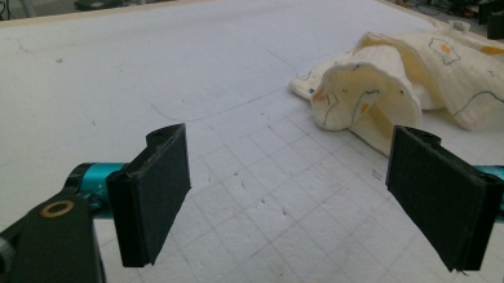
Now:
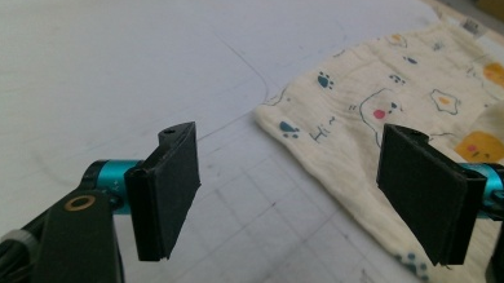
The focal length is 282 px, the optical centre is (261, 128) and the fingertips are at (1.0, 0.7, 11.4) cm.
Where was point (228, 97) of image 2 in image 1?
[270, 77]
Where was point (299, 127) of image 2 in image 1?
[322, 92]
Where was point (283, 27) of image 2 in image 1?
[305, 36]
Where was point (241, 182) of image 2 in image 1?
[284, 122]
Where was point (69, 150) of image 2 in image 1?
[171, 104]
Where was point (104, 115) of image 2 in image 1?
[189, 87]
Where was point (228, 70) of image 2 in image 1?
[268, 62]
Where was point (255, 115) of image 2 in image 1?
[291, 86]
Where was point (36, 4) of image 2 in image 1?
[134, 29]
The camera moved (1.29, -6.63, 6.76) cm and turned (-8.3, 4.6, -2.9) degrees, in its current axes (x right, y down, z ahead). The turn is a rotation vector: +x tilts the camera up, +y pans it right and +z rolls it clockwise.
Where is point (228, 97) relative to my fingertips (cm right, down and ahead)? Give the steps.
Same point in image 1: (270, 77)
Lens distortion: small
With the camera's turn undone = (270, 77) rotated by (8.3, -4.6, 2.9) degrees = (251, 33)
Shift in y = 33 - 97 = -64 px
Pixels from centre = 33 - 128 = -95 px
Depth = (focal length * move down - pixels from centre * move ahead) / shift = (282 * (-6.63) - (-95) * 6.76) / (-64) = (-1869.66 - (-642.2)) / (-64) = -1227.46 / (-64) = 19.2 cm
Right of the camera = (x - centre x) * depth / focal length = (228 - 261) * 19.2 / 282 = -2.2 cm
Down from the camera = (y - centre y) * depth / focal length = (97 - 128) * 19.2 / 282 = -2.1 cm
From the fingertips = (right, down, depth) - fingertips = (-2.2, -2.1, 19.2) - (1.0, 0.7, 11.4) = (-3.2, -2.8, 7.8) cm
Is that point where the fingertips would close? no
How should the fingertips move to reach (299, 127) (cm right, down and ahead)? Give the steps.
Same point in image 1: (322, 92)
Lens distortion: small
With the camera's turn undone = (322, 92) rotated by (8.3, -4.6, 2.9) degrees = (303, 53)
Shift in y = 53 - 127 = -74 px
Pixels from centre = 53 - 128 = -75 px
Depth = (focal length * move down - pixels from centre * move ahead) / shift = (282 * (-6.63) - (-75) * 6.76) / (-74) = (-1869.66 - (-507)) / (-74) = -1362.66 / (-74) = 18.4 cm
Right of the camera = (x - centre x) * depth / focal length = (299 - 261) * 18.4 / 282 = 2.5 cm
Down from the camera = (y - centre y) * depth / focal length = (127 - 128) * 18.4 / 282 = -0.1 cm
From the fingertips = (right, down, depth) - fingertips = (2.5, -0.1, 18.4) - (1.0, 0.7, 11.4) = (1.5, -0.8, 7.0) cm
Is that point where the fingertips would close? no
